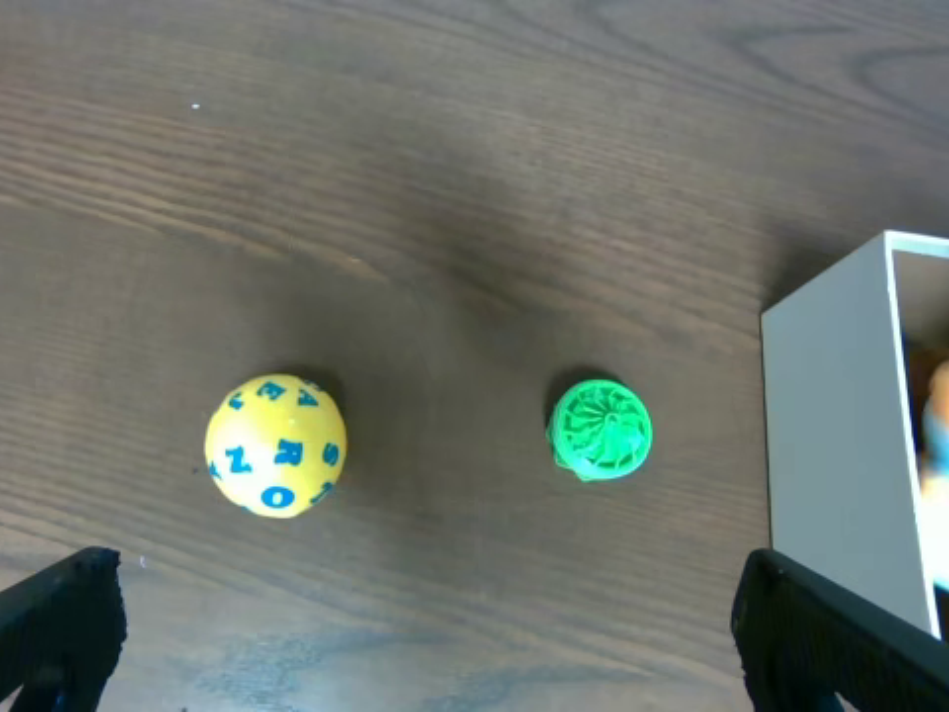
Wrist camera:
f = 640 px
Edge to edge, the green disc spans 0.052 m.
